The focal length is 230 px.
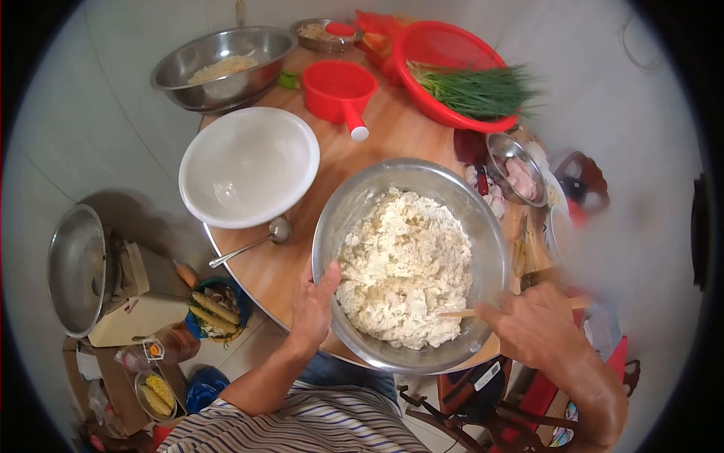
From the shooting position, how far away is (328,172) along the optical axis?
1.655ft

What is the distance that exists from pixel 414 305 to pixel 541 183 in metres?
0.669

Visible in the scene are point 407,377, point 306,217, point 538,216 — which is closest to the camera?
point 306,217

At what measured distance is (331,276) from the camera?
0.302 meters

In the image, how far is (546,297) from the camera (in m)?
0.169

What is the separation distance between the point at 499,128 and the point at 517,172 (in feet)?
0.540

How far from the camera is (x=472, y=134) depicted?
65.0 cm

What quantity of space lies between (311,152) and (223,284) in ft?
2.410

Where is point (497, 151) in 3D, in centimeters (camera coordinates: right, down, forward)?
(47.2, -26.4, 62.9)

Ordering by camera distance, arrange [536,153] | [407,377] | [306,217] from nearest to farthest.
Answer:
[306,217] → [536,153] → [407,377]

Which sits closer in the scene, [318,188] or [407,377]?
[318,188]

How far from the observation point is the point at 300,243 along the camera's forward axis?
433mm

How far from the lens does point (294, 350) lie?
0.902 feet

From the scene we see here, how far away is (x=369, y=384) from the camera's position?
47.9 centimetres

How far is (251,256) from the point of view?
0.407 m

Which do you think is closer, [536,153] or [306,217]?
[306,217]

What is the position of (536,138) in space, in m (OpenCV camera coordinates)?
(0.880, -0.449, 0.798)

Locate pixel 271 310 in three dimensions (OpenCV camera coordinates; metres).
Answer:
(-0.153, 0.146, 0.391)

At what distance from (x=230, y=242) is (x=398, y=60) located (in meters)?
0.601

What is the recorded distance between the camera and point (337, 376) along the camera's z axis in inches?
18.19

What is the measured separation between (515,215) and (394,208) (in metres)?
0.460

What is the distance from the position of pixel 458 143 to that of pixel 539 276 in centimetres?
45.3

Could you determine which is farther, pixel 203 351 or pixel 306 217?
pixel 203 351
